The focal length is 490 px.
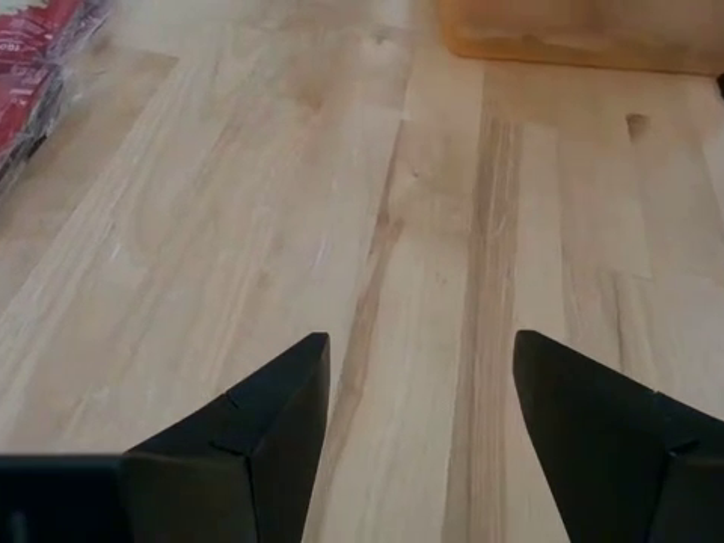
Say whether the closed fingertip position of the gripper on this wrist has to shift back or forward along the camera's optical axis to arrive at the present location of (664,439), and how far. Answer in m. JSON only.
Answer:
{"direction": "back", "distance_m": 0.050}

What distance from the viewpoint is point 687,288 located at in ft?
0.77

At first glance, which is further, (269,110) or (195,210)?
(269,110)

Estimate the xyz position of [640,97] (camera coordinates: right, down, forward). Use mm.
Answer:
(186, -116, 318)

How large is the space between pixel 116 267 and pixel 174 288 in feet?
0.09

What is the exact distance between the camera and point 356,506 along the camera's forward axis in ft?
0.56

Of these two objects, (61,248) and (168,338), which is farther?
(61,248)

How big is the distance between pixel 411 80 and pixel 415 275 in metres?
0.15

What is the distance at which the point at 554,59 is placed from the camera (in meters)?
0.33

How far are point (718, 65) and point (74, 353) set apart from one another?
42.2 centimetres

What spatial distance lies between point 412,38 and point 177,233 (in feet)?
0.70

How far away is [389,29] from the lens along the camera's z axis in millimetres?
337

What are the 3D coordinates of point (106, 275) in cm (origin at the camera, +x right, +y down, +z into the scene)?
(-11.0, 0.2, 21.5)

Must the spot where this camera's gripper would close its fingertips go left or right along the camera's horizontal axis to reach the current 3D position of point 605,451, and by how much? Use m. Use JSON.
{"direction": "right", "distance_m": 0.021}

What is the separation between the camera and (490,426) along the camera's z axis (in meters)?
0.19

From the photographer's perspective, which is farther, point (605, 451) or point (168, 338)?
point (168, 338)

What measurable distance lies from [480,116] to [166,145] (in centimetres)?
17.9

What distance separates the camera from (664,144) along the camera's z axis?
0.29 m

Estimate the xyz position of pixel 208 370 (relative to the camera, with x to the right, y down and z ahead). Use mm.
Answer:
(-60, 39, 194)

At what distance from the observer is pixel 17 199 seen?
0.767 ft

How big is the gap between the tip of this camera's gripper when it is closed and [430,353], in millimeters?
98

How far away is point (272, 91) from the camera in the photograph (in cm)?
29.0

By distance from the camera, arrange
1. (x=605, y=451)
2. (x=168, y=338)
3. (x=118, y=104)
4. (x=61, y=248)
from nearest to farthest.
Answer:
(x=605, y=451)
(x=168, y=338)
(x=61, y=248)
(x=118, y=104)

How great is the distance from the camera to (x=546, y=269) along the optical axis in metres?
0.23

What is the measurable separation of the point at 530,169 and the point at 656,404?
0.731 ft

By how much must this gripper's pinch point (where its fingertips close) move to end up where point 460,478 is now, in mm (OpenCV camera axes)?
(22, 56, 69)

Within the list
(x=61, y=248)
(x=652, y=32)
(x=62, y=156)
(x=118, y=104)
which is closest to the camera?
(x=61, y=248)
